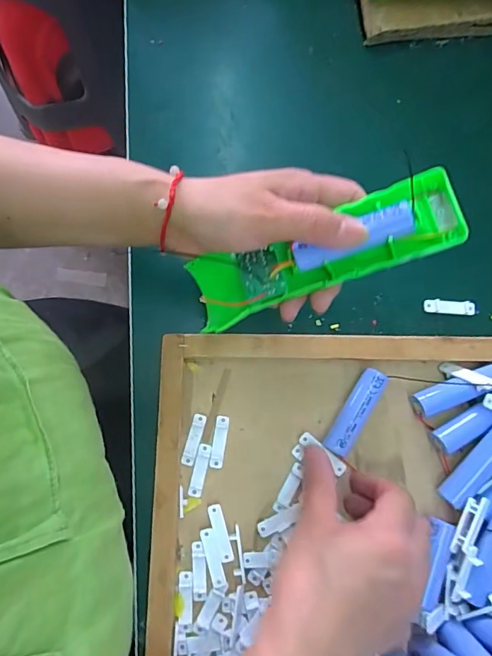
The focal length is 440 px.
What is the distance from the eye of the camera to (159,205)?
0.252 metres

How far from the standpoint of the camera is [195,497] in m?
0.319

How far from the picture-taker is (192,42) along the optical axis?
1.311 ft

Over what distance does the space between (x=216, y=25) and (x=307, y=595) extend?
0.463m

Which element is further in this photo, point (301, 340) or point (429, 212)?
point (301, 340)

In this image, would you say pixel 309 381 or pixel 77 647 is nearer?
pixel 77 647

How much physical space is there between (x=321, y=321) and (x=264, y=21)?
11.42 inches

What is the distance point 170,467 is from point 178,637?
0.363 feet

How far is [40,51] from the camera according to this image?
2.649 feet

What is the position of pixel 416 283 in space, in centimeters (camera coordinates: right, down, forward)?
(13.5, -3.6, 37.0)

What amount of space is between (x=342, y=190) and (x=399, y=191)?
33mm

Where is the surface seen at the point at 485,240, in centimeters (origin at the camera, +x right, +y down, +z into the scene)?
(19.4, -7.2, 38.1)

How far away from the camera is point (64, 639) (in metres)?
0.196

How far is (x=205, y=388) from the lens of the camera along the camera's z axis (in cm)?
33.5

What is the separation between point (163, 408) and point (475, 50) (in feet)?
1.400

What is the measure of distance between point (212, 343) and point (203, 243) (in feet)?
0.292

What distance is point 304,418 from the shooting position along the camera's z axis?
33.4 cm

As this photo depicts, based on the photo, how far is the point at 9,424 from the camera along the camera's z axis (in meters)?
0.199

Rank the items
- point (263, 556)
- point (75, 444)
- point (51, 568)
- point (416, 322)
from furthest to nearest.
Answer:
point (416, 322) > point (263, 556) > point (75, 444) > point (51, 568)

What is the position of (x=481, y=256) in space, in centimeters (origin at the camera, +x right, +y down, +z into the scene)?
(18.8, -5.8, 37.7)

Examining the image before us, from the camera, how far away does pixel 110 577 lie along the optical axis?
22.3 centimetres

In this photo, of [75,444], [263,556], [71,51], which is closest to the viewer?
[75,444]

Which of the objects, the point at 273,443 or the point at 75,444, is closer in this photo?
the point at 75,444
